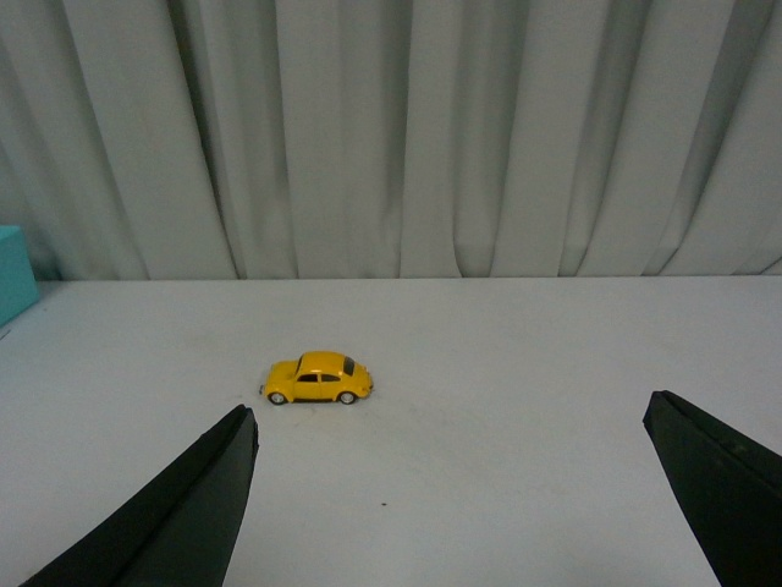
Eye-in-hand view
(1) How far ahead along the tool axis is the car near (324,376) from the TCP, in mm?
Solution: Approx. 270 mm.
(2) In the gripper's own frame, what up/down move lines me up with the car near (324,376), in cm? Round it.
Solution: Down: 21 cm.
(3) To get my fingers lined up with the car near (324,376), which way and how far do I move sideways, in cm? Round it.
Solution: Left: 7 cm.
